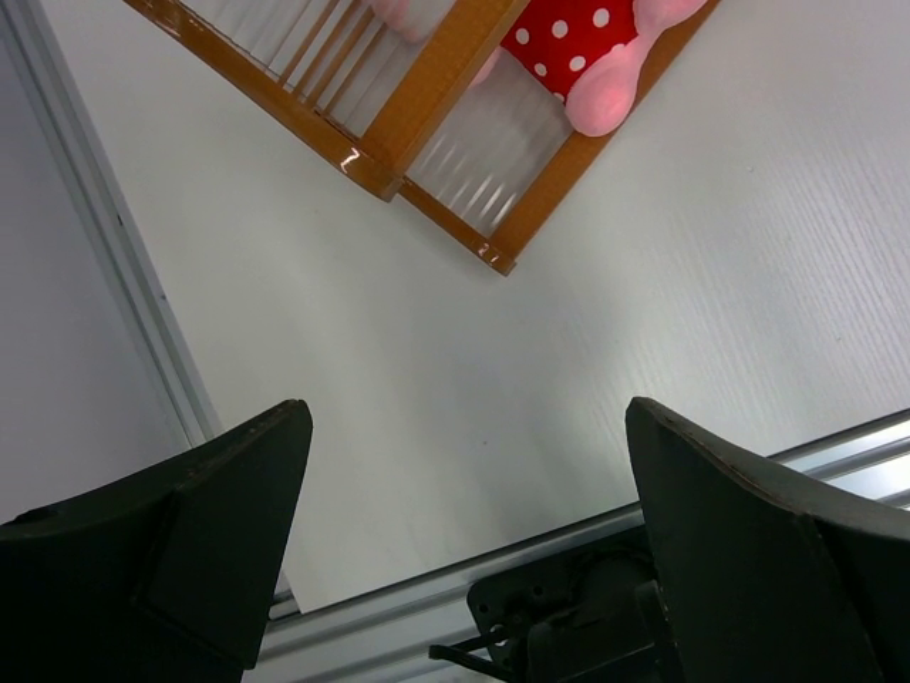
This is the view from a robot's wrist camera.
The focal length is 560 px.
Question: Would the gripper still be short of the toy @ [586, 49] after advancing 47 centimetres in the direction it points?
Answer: no

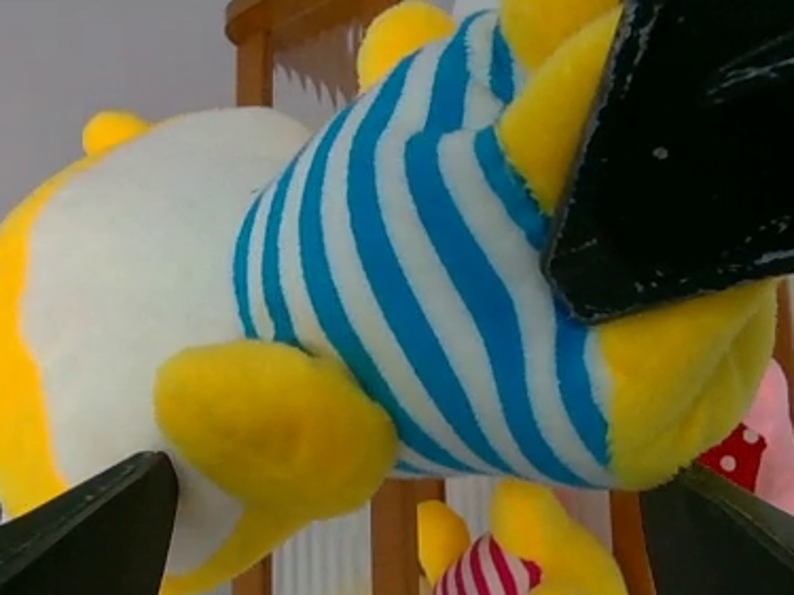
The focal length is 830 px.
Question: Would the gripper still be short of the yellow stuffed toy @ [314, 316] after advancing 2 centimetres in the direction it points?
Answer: no

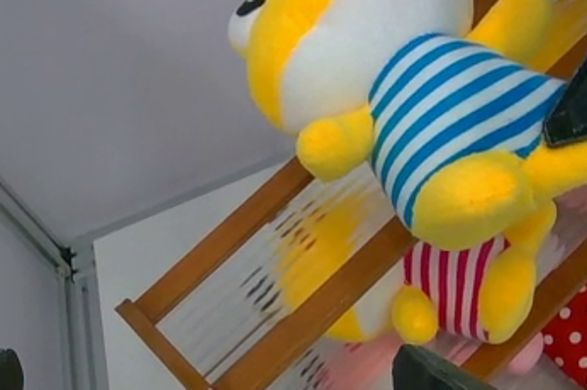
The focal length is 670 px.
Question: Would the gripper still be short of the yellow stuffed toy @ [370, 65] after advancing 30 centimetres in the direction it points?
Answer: no

